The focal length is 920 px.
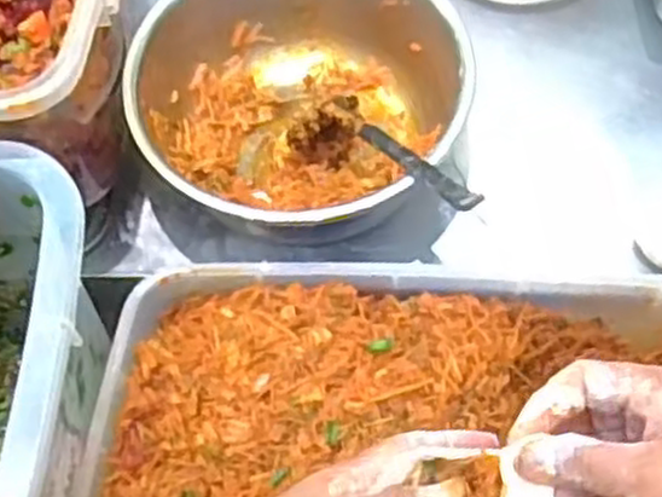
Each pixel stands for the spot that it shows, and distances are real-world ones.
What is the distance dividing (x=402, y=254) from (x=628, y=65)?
241 mm

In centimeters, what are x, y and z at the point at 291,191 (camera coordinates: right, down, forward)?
(-2.8, -4.1, 66.5)

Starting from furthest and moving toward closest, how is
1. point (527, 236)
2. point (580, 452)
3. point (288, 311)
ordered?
point (527, 236) > point (288, 311) > point (580, 452)

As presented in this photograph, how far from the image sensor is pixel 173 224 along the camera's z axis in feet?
2.222

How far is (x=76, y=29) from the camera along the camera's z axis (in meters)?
0.525

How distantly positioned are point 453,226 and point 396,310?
0.099 m

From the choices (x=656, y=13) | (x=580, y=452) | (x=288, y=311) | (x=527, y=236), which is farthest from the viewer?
(x=656, y=13)

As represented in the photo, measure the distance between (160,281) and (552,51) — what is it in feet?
1.186

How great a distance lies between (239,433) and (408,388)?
103 mm

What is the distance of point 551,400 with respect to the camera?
37.7cm

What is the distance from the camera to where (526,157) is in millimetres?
680

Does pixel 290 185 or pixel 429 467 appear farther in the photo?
pixel 290 185

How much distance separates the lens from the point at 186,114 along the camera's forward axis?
69.4cm

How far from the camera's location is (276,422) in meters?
0.538

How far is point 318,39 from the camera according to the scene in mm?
729

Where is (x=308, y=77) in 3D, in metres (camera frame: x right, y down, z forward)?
(-0.017, -0.134, 0.722)

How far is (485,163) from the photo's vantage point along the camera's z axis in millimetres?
677

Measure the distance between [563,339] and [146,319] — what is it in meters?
0.275

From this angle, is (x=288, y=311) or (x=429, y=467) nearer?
(x=429, y=467)

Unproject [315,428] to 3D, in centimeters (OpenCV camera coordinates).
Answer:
(-0.9, 10.4, 53.2)

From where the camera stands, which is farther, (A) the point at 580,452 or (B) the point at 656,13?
(B) the point at 656,13

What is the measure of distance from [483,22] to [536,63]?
5.5cm

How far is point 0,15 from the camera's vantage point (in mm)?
614
